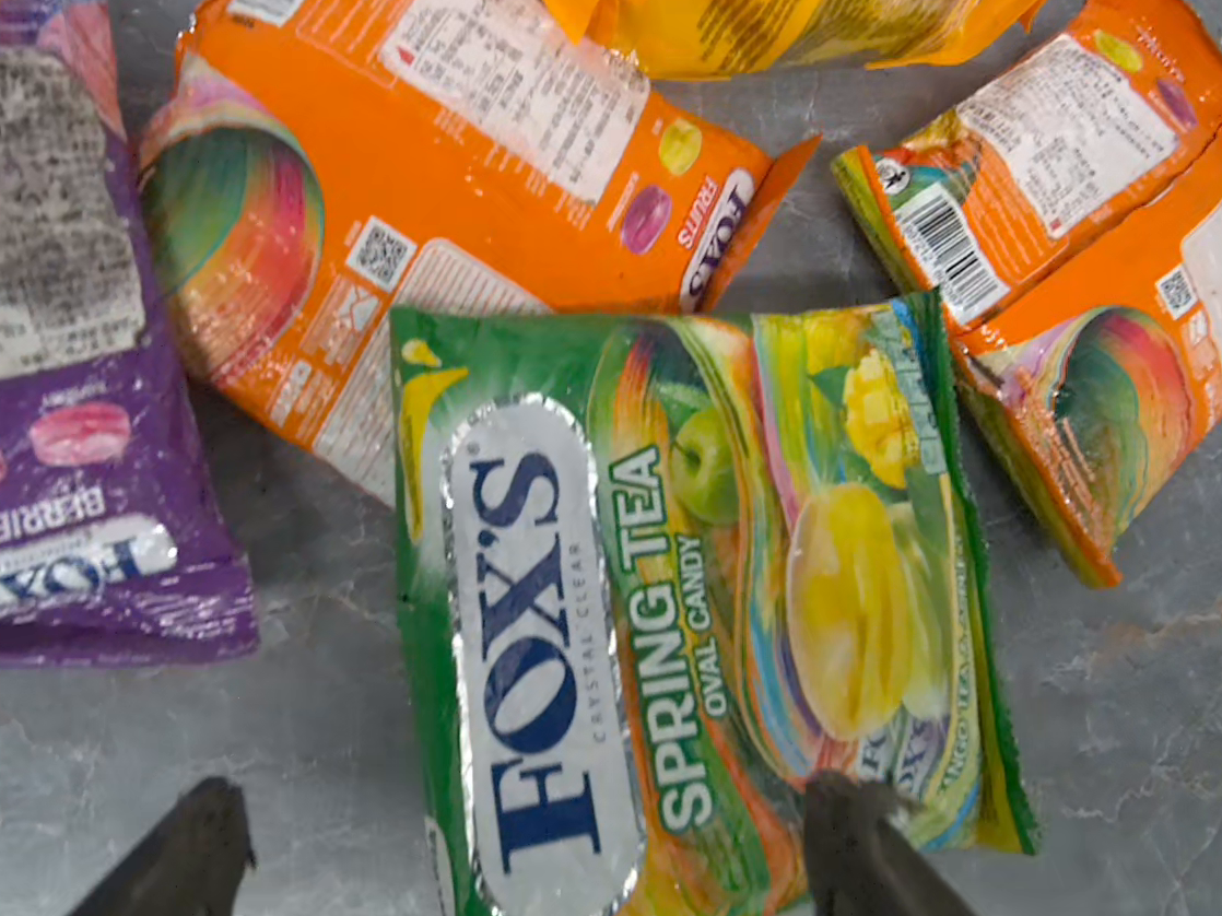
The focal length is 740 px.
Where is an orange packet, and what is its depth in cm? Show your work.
Position in the image: (392, 149)
Edges: (269, 427), (549, 15)
Size in pixels = √((549 − 269)² + (427 − 15)²) = 498 px
Real size ≈ 11.6 cm
Depth = focal length × real size ÷ size in pixels = 740 × 11.6 ÷ 498 = 17.2 cm
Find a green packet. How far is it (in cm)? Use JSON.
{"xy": [691, 550], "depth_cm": 16.1}
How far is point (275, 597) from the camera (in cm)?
17.3
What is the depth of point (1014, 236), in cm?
21.3
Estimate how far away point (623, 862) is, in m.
0.14
